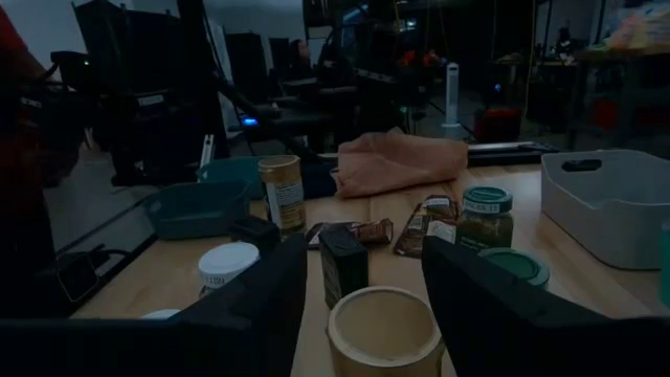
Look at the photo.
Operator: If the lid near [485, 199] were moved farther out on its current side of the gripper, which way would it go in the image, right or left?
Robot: right
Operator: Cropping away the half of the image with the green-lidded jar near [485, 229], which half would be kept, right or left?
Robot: left
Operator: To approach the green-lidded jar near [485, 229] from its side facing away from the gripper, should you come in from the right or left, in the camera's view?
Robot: right
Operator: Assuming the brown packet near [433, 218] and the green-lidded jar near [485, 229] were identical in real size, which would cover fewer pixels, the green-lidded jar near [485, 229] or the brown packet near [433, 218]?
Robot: the brown packet
